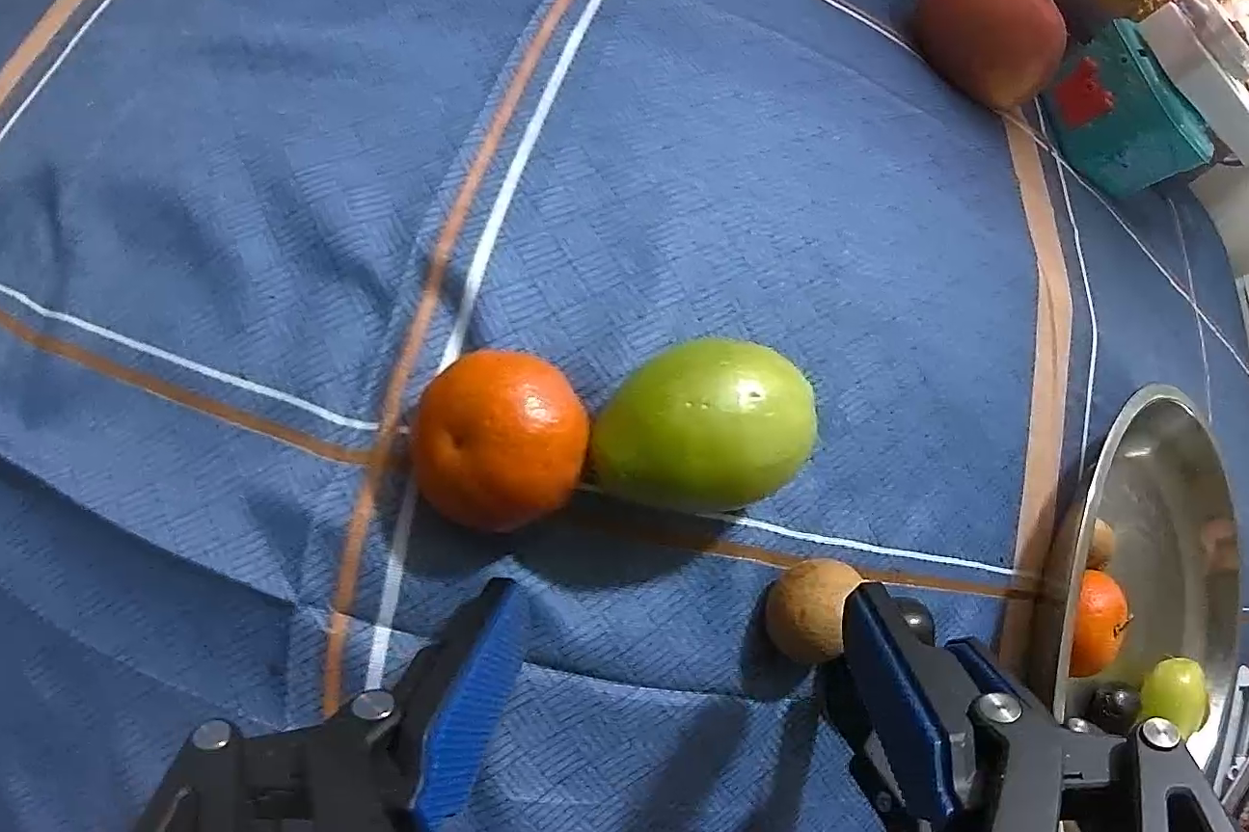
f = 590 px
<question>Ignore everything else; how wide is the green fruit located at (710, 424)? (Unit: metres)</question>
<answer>0.048 m.</answer>
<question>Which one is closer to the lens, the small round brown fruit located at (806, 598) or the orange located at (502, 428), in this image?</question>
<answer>The orange.</answer>
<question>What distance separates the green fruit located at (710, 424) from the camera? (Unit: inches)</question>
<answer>4.4 in.</answer>
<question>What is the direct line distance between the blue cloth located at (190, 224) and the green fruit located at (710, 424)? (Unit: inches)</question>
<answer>5.5 in.</answer>
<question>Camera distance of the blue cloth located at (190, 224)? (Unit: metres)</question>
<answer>0.106 m.</answer>
